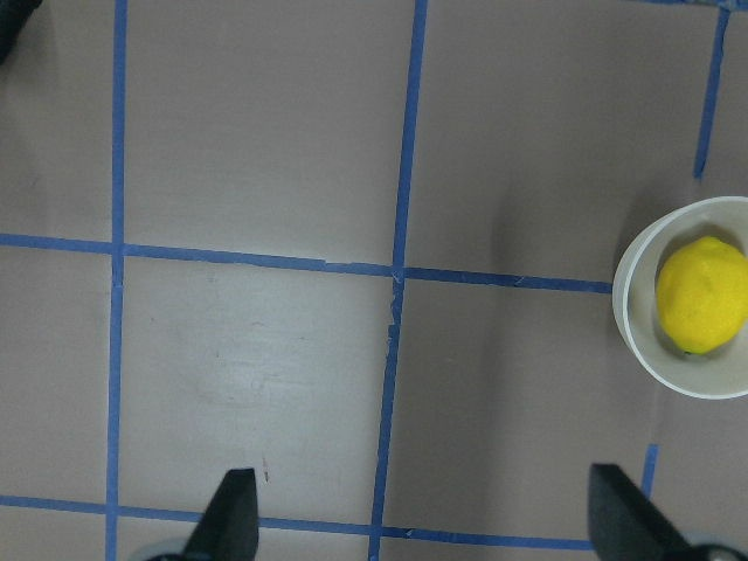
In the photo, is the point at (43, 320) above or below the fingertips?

above

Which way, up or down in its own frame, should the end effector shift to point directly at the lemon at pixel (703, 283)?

up

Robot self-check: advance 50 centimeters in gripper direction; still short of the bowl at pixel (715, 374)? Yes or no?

no

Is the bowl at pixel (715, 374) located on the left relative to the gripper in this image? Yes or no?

no

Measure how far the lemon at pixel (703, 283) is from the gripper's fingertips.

about 34.0 centimeters

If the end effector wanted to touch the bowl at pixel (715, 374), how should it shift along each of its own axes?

25.2 centimeters right; 4.5 centimeters down; 26.4 centimeters forward

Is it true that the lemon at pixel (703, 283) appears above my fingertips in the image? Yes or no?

yes

